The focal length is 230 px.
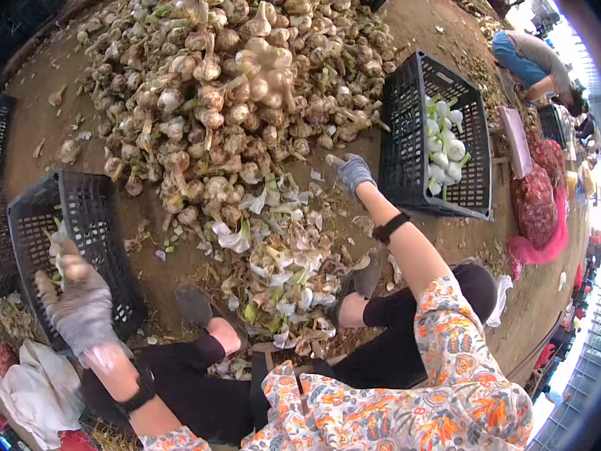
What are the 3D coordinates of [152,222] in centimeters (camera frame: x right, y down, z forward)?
(-40.1, -0.9, 53.7)

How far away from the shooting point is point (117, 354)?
155 millimetres

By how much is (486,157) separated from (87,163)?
1.24 metres

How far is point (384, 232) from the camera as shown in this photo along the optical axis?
38.6 centimetres

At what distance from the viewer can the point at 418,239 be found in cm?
33.1

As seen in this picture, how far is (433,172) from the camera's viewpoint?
0.61 meters

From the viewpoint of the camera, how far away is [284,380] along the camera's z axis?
0.29 m

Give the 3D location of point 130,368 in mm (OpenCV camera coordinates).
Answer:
(-193, 167, 173)

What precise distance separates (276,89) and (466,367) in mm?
545

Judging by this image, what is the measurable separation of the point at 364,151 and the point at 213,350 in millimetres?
735

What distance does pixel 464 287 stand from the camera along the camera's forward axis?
0.34 m

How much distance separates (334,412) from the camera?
0.682 ft

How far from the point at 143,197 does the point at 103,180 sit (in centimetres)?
13.4

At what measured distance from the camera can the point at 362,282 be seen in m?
0.63

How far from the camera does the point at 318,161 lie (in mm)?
626

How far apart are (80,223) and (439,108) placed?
3.552ft

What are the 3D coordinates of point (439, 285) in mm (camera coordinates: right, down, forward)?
(200, 83, 278)

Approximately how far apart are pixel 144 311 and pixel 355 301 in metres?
0.62
